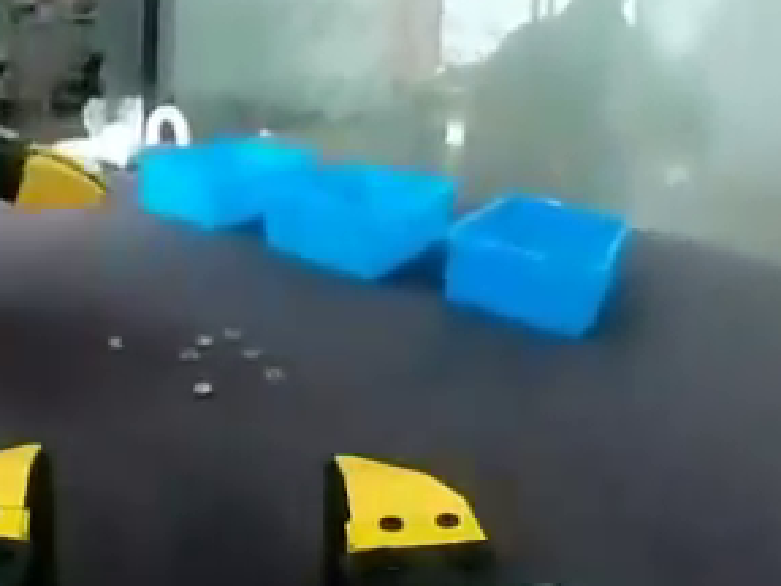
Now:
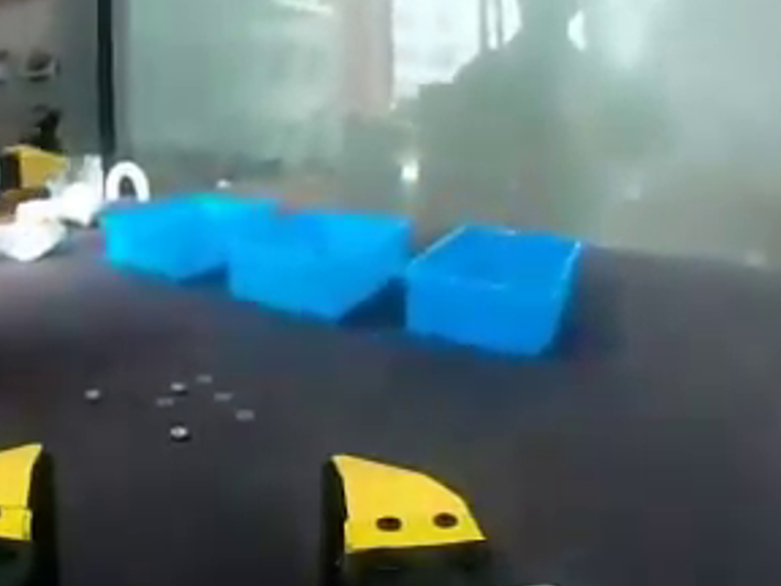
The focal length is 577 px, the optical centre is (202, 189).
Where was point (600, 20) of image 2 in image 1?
[654, 0]
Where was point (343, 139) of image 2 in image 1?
[388, 97]
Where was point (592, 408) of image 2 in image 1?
[626, 400]
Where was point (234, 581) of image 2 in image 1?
[245, 556]
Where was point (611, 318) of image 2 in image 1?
[654, 306]
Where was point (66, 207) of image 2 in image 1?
[104, 148]
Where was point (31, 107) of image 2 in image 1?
[75, 49]
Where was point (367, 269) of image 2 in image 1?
[407, 232]
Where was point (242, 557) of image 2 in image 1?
[256, 530]
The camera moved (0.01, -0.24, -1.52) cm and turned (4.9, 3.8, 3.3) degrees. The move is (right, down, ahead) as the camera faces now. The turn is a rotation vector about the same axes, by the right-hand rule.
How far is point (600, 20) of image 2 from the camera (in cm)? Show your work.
Same point in image 1: (654, 0)
Lens distortion: too large to triangulate
Estimated depth: about 53.1 cm
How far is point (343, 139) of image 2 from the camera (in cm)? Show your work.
Same point in image 1: (388, 97)
Lens distortion: too large to triangulate
Estimated depth: about 78.9 cm
